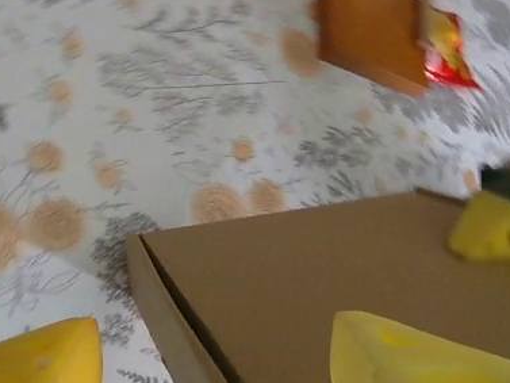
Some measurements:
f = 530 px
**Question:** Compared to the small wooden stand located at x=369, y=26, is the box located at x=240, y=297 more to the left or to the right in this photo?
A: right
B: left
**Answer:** B

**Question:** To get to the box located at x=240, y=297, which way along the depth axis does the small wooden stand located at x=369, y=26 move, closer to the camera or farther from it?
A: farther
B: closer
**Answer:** B

